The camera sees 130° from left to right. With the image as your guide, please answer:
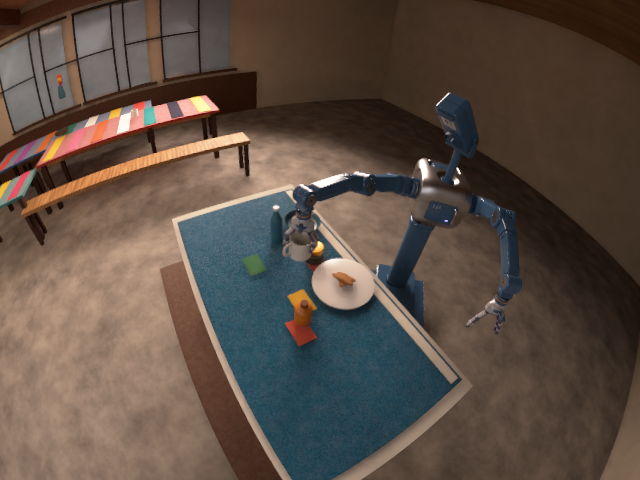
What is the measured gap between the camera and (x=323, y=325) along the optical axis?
1243mm

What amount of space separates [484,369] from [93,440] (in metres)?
3.003

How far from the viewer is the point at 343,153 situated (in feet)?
13.925

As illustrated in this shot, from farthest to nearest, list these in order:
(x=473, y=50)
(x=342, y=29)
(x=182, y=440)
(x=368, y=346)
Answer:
(x=342, y=29) > (x=473, y=50) > (x=182, y=440) > (x=368, y=346)

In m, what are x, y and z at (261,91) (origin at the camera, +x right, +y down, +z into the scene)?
(-1.258, -3.194, 5.416)

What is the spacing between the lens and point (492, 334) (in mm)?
2107

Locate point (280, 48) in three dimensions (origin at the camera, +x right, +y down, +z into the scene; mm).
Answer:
(-826, -4007, 4936)

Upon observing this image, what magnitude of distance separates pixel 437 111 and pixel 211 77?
5129mm

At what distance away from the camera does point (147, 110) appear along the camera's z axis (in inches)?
131.57

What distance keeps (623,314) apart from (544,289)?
1832mm

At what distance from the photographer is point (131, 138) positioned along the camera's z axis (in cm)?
434.4

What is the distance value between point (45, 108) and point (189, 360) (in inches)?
207.35

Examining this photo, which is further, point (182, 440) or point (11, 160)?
point (11, 160)

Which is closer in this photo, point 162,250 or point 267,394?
point 267,394

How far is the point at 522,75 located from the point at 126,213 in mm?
6828

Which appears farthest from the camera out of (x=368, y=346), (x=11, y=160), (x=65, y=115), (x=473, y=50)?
(x=473, y=50)

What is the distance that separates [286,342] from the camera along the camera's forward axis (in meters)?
1.163

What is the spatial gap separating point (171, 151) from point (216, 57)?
2.872 metres

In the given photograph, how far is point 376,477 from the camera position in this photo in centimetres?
129.2

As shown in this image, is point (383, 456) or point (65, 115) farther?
point (65, 115)

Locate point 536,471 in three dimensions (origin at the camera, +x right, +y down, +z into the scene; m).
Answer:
(1.648, 1.762, 1.162)

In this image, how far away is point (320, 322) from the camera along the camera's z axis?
1.253m

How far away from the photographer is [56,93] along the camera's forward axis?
2936mm
